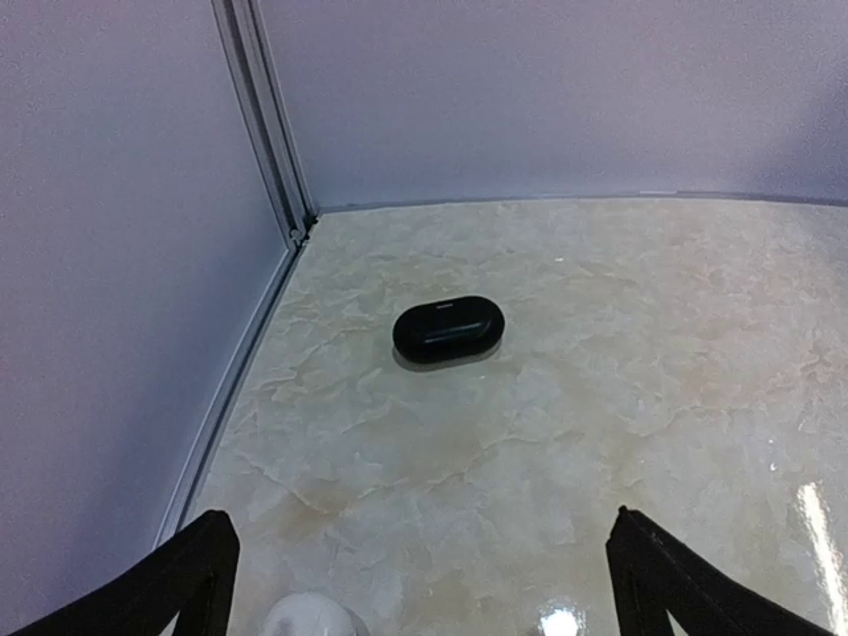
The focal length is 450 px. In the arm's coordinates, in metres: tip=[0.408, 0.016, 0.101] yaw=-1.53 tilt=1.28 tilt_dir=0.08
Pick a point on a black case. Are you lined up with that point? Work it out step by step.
Black case: pixel (448, 329)
Spot straight below the gripper: (452, 617)
Gap right in the image ≈ 0.004 m
Gap up in the image ≈ 0.155 m
Image right, in the arm's axes = (cos(yaw), sin(yaw)) = (cos(-1.53), sin(-1.53)) = (0.041, -0.999)
Image up, in the arm's axes = (-sin(yaw), cos(yaw)) = (0.999, 0.041)
Move = gap right · image right + gap up · image up = 0.004 · (0.041, -0.999) + 0.155 · (0.999, 0.041) = (0.155, 0.002) m
Goal = tip + move = (0.408, 0.016) + (0.155, 0.002) = (0.563, 0.018) m
Distance to move = √(0.155² + 0.002²) = 0.155 m
Lined up (within 0.02 m)? 0.155 ≥ 0.02, so no
